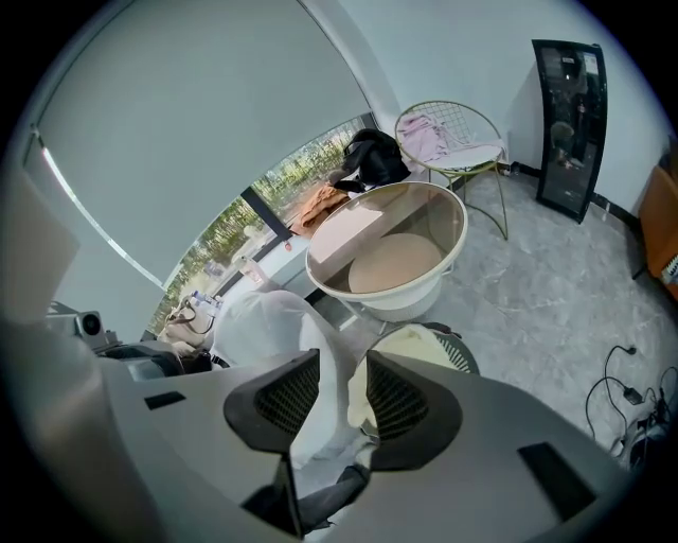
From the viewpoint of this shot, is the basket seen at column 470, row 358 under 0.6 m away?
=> yes
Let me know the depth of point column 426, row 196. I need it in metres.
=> ~0.607 m
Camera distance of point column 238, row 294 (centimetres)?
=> ~93.7 cm
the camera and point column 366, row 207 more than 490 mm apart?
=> yes
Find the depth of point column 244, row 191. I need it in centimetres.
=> ~75.9 cm
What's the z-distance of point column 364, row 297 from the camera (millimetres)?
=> ~405 mm
